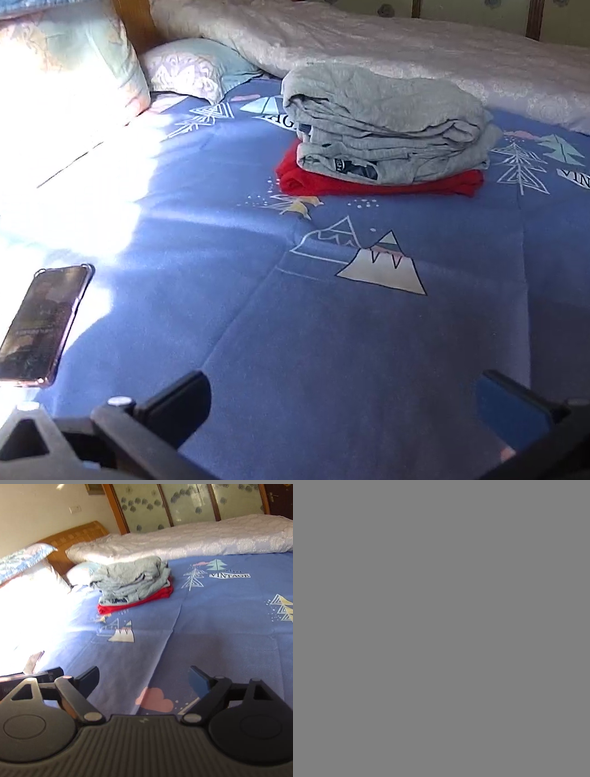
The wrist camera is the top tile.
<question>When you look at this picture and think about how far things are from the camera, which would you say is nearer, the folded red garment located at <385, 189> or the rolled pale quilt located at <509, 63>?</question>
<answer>the folded red garment</answer>
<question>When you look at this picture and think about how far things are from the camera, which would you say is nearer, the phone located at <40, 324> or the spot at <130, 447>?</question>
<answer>the spot at <130, 447></answer>
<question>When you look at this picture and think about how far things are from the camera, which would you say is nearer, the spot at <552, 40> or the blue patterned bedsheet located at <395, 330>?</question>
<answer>the blue patterned bedsheet located at <395, 330></answer>
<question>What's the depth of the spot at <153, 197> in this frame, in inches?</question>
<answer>22.2 inches</answer>
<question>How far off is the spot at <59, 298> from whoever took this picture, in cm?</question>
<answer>38.7 centimeters</answer>
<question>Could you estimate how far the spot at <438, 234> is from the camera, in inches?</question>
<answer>18.3 inches</answer>
